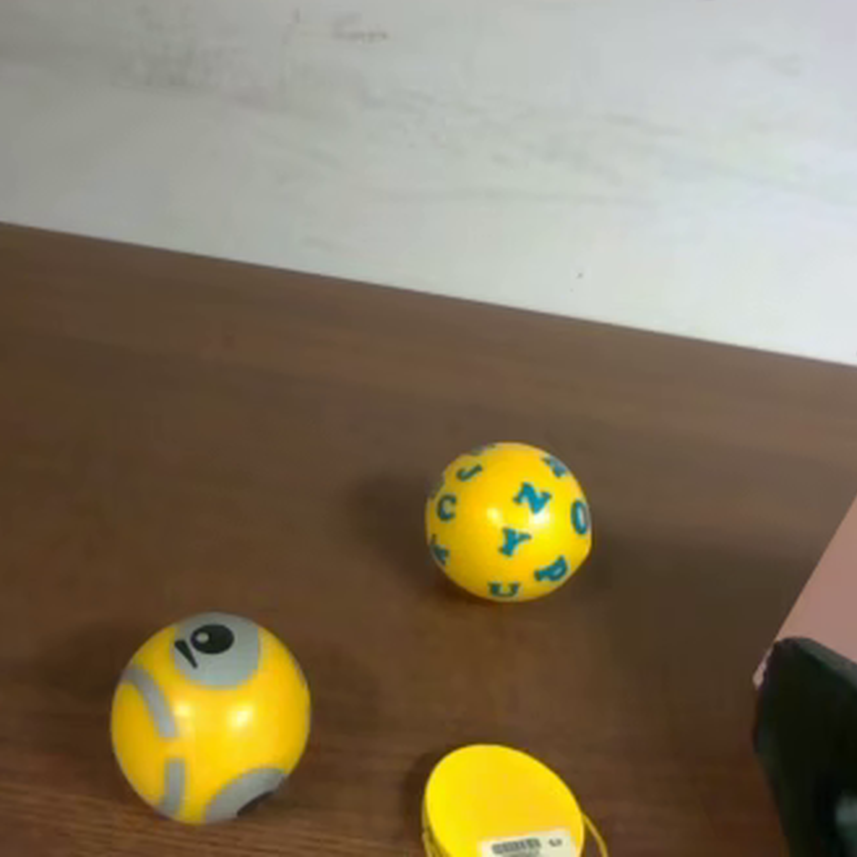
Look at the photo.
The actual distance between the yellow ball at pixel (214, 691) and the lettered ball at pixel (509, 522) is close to 13.5 centimetres.
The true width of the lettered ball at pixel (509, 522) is 6.4 centimetres.
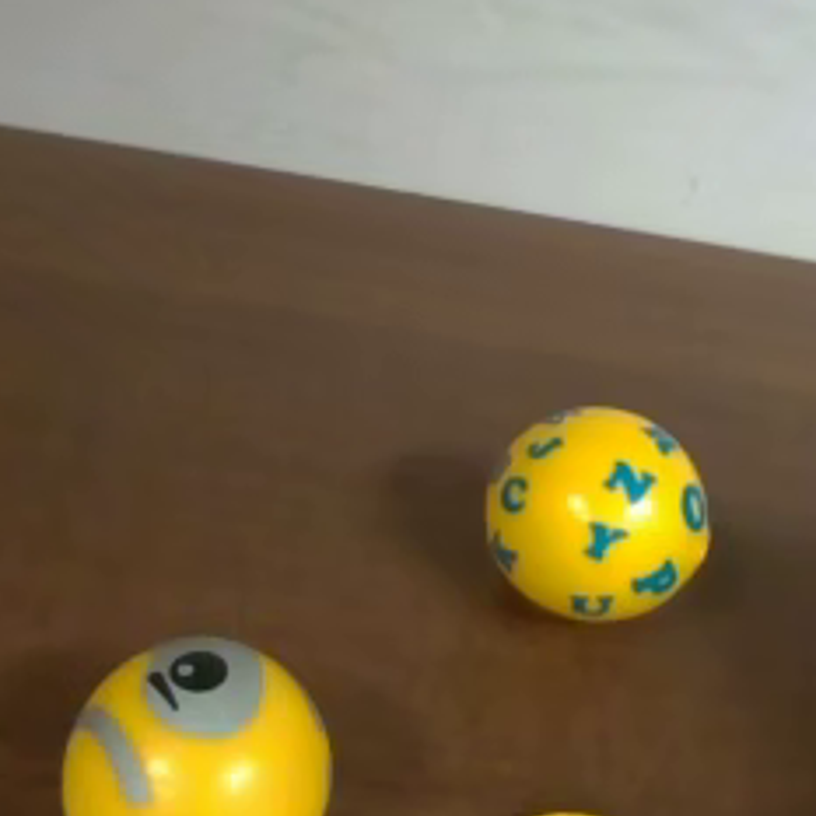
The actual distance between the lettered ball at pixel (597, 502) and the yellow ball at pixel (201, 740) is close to 13.6 centimetres.
